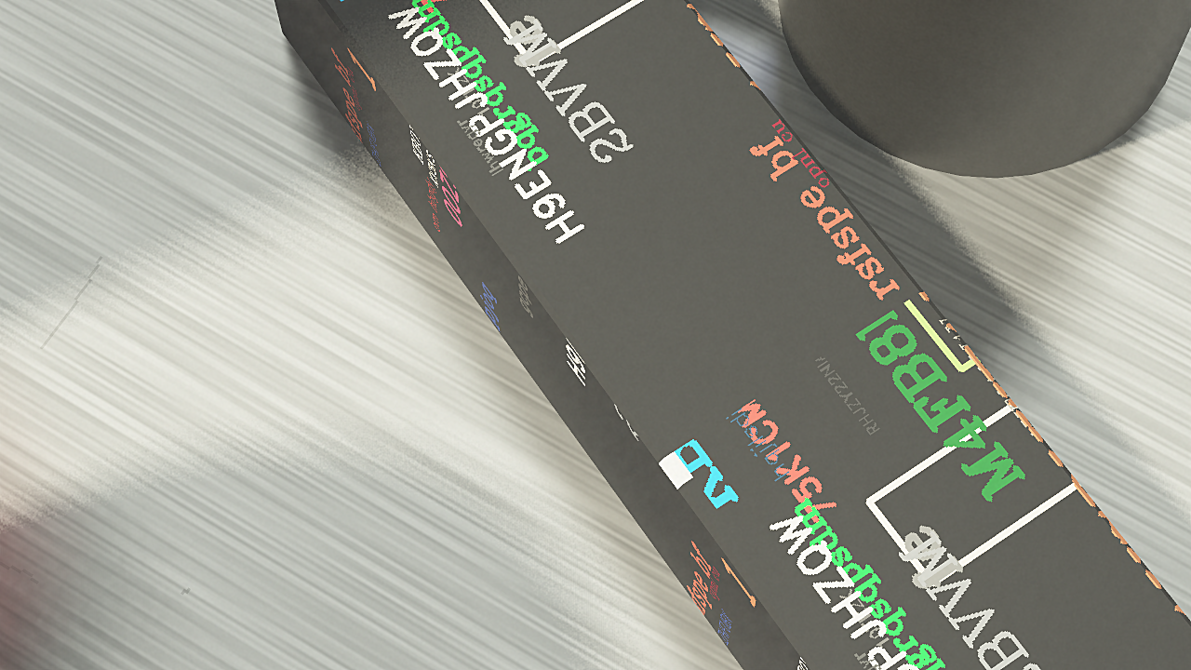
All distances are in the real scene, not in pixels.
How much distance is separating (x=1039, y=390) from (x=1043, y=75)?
49 millimetres

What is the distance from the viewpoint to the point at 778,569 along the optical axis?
0.989 ft

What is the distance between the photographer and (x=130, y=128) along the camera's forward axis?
1.213 ft

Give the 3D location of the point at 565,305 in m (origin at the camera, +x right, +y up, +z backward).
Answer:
(-0.004, 0.004, -0.317)

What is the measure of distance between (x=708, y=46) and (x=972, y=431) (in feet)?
0.225

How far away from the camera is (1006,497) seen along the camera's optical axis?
30.5 centimetres

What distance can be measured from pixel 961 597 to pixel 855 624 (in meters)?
0.014

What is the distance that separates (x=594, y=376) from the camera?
0.313 m

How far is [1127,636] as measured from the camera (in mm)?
298

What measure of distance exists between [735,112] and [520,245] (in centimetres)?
3.7

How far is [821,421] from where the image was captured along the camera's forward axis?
12.19 inches

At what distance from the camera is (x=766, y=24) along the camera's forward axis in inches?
14.83

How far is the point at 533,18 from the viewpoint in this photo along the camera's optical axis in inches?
13.17

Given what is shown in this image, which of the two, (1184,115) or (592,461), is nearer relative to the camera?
(592,461)

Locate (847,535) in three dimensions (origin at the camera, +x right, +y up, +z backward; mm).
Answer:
(33, -26, -303)

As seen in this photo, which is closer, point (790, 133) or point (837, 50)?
point (790, 133)

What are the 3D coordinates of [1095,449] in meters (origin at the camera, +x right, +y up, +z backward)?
(0.075, -0.017, -0.347)

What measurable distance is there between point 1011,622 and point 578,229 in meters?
0.080

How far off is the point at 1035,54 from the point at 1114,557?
75 mm

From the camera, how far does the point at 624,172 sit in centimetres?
32.5
